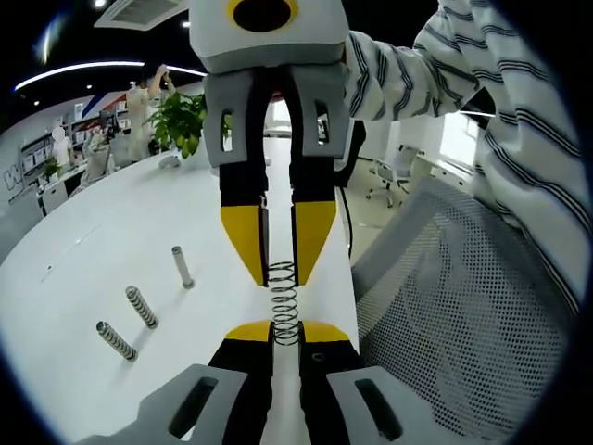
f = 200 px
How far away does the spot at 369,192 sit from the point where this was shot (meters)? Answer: Approximately 2.800 m
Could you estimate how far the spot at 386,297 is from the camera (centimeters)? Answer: Approximately 21.9 cm
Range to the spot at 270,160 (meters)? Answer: Approximately 0.745 m
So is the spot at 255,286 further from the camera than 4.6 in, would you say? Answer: Yep
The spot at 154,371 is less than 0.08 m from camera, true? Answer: Nope
